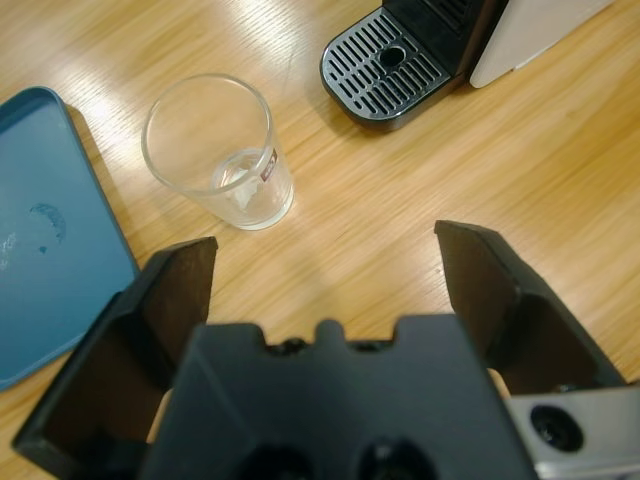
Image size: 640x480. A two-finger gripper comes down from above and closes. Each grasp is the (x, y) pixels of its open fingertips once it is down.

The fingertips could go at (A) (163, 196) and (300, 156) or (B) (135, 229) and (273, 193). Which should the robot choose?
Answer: A

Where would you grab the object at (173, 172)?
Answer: [[170, 203], [284, 112]]

